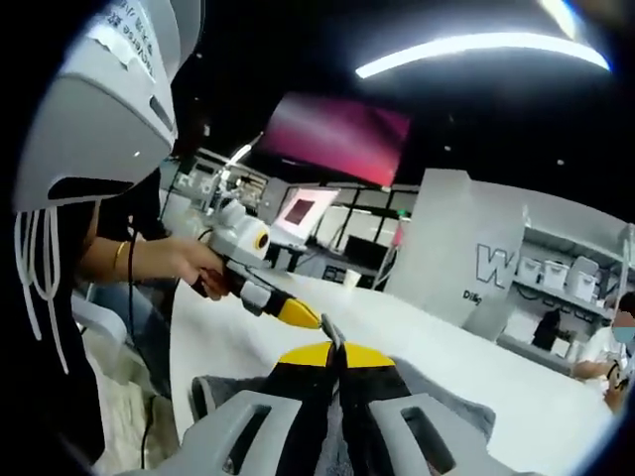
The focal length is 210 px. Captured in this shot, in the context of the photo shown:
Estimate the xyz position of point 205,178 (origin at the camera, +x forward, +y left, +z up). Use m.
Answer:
(4.476, 3.077, 1.750)

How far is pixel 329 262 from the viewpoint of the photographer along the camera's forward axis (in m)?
2.490

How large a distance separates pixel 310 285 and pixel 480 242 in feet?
8.175

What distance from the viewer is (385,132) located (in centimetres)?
70.6

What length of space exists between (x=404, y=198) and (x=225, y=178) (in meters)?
4.345

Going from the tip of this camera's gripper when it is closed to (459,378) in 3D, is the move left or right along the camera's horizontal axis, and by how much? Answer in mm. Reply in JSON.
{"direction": "right", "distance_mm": 299}

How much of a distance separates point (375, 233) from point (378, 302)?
3296 millimetres

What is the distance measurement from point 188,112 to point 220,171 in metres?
2.162

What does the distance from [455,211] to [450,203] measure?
0.143m

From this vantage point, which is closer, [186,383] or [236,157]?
[186,383]

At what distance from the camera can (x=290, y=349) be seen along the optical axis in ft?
1.029

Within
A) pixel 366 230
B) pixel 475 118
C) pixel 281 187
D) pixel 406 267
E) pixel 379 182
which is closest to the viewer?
pixel 379 182

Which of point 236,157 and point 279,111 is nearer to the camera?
point 279,111

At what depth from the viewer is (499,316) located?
1.312 m

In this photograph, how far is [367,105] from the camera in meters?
0.718

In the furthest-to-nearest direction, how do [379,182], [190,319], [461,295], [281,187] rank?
[281,187] → [461,295] → [379,182] → [190,319]

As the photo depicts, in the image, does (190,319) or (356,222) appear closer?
(190,319)

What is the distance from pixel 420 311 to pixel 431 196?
7.679 ft

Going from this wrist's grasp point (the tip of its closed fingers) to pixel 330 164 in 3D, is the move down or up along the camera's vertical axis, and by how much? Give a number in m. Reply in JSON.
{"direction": "up", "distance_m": 0.371}

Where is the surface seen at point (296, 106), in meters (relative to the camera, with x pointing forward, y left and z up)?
(0.780, 0.141, 0.633)

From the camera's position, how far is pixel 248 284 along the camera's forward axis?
0.229 metres

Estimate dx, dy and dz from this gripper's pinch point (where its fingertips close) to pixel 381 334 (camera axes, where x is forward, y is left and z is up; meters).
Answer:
(0.399, -0.136, -0.181)

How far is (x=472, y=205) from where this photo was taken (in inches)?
93.12

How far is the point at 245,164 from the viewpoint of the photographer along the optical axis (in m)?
5.072

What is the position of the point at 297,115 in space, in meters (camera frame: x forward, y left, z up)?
(0.778, 0.132, 0.577)

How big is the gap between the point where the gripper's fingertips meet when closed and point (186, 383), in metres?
0.178

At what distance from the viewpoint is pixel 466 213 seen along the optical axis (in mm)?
2410
